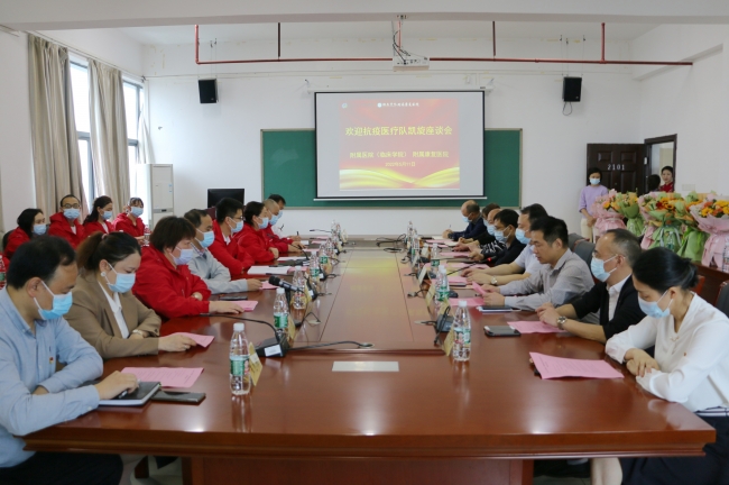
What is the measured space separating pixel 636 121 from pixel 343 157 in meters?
4.48

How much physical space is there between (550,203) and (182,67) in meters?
5.94

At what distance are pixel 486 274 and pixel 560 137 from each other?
18.8ft

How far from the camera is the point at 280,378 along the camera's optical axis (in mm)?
1960

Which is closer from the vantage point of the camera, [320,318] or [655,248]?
[655,248]

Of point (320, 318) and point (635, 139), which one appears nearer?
point (320, 318)

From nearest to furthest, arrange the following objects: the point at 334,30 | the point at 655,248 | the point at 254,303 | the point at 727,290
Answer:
1. the point at 655,248
2. the point at 727,290
3. the point at 254,303
4. the point at 334,30

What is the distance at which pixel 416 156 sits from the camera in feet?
29.5

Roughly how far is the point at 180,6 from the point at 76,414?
14.9 feet

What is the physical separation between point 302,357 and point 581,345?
1.09 m

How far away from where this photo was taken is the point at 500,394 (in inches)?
71.2

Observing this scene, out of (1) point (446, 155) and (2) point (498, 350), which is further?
(1) point (446, 155)

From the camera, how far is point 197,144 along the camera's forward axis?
920 centimetres

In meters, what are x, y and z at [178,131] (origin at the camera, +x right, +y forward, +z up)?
(-2.84, 9.16, 1.69)

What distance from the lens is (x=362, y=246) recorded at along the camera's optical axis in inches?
253

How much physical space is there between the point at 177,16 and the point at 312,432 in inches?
187

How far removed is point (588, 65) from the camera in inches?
350

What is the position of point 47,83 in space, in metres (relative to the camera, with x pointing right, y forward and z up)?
(-3.44, 6.49, 1.72)

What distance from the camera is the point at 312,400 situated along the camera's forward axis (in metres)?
1.77

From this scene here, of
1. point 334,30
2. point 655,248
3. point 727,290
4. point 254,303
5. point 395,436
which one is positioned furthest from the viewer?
point 334,30

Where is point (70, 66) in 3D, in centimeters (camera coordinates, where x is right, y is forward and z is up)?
(-343, 696, 204)

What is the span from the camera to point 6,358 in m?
1.66

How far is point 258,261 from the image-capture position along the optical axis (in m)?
5.07
